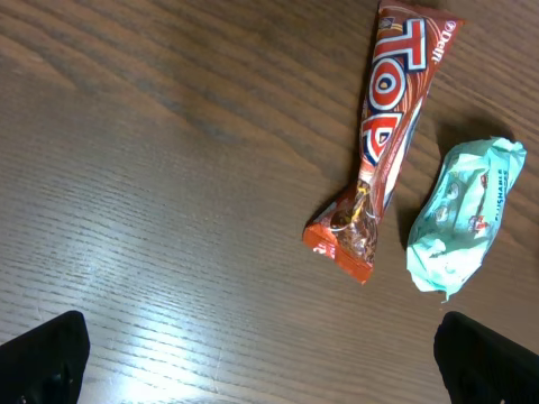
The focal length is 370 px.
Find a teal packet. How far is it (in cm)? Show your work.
Position in the image: (454, 231)
Endpoints: (425, 291), (498, 138)
Apparent span = √((498 − 425)² + (291 − 138)²) = 170 px
Physical span ≈ 11.3 cm
Depth = focal length × physical span / apparent span = 370 × 11.3 / 170 = 24.6 cm
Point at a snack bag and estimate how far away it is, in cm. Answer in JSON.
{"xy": [417, 28], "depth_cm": 21.4}
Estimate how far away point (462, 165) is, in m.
0.244
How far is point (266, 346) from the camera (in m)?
0.272
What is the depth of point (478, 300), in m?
0.298
